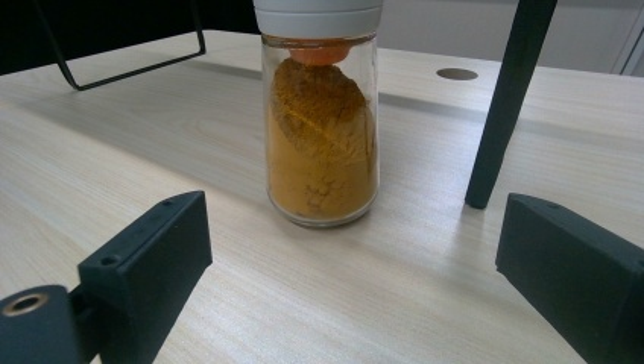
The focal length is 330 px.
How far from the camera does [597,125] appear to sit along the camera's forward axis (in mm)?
275

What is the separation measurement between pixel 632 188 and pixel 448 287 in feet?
0.505

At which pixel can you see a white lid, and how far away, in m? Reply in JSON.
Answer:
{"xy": [318, 20], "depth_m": 0.129}

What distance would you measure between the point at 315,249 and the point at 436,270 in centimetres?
6.0

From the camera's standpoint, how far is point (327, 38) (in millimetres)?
135

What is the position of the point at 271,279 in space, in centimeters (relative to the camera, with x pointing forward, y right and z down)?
(15.5, -2.4, 4.6)

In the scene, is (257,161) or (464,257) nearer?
(464,257)

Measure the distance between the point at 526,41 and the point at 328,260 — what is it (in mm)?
132

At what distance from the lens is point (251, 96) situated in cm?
34.0

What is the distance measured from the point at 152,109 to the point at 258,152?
5.77 inches

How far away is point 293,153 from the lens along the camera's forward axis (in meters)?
0.161

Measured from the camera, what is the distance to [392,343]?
0.424 feet

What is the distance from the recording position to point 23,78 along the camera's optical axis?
41.2 centimetres

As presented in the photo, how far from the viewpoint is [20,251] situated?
0.175m

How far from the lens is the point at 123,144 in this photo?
26.7 cm

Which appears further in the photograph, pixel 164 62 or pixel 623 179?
pixel 164 62

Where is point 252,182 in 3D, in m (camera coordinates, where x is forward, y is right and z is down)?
(0.218, -0.045, 0.001)
